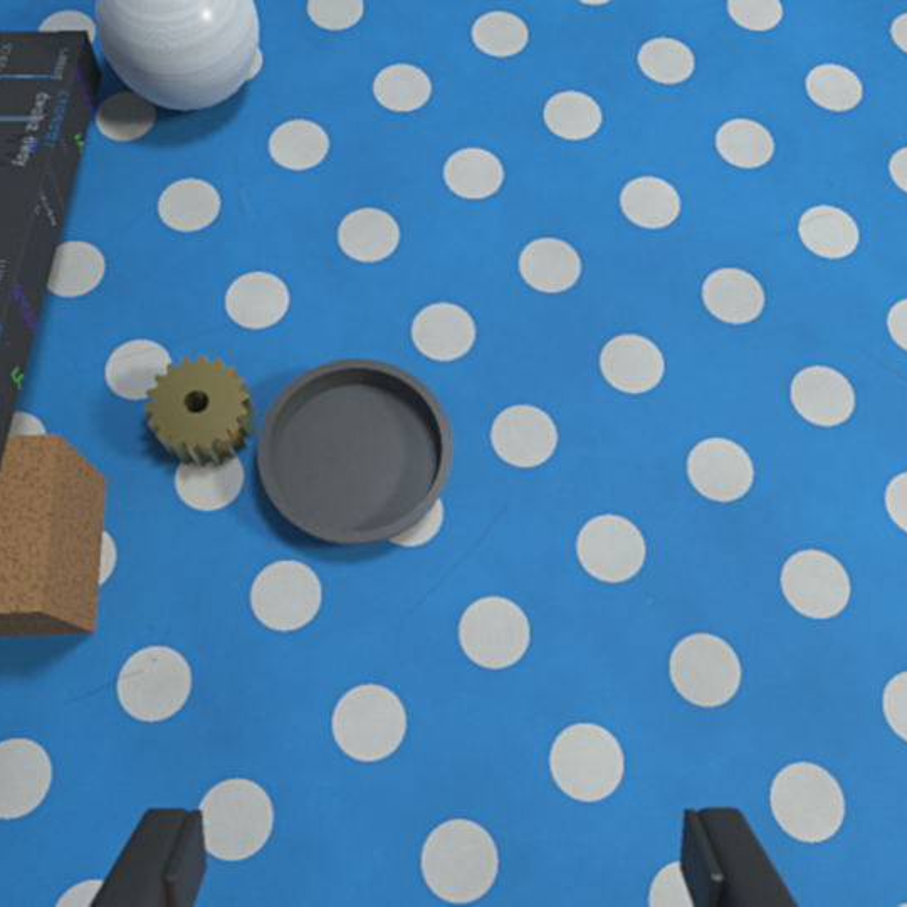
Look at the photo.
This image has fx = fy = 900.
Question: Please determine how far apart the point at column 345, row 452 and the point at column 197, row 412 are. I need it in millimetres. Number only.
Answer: 62

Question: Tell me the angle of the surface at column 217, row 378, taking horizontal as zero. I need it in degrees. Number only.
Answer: 0

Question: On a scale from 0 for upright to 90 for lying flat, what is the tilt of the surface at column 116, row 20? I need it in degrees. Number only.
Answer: 39

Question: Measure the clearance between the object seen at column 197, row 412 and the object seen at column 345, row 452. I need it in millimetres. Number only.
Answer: 6

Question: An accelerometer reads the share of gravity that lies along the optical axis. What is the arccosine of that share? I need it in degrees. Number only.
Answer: 19

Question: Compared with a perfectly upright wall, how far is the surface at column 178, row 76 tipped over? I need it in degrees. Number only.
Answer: 12

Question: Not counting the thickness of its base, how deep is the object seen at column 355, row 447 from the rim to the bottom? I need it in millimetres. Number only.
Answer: 12

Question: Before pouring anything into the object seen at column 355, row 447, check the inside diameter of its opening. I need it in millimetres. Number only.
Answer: 66

